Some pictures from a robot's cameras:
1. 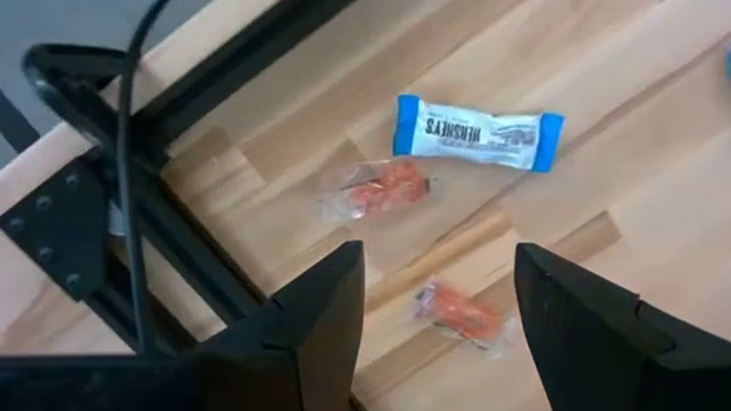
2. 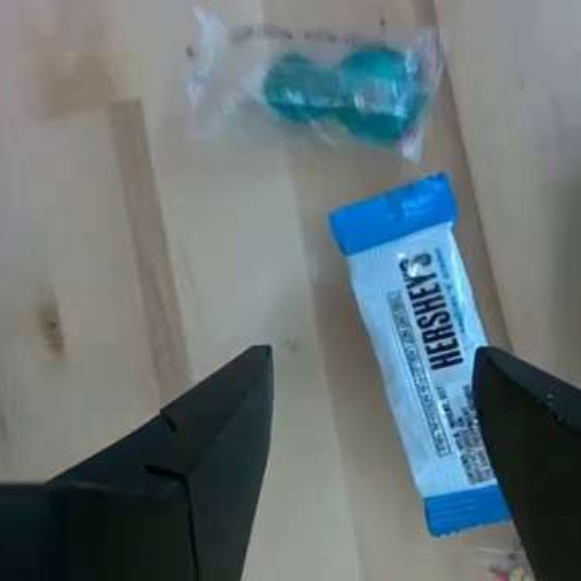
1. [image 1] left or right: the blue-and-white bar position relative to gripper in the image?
Right.
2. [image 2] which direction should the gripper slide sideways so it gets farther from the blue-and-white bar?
Left.
